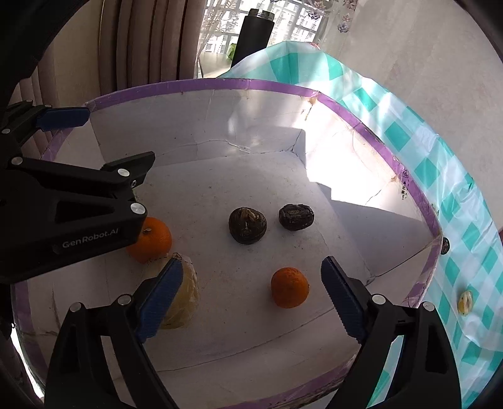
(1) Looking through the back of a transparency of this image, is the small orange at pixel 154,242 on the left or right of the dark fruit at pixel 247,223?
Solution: right
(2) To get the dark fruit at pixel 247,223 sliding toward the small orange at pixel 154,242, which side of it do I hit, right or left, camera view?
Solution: right
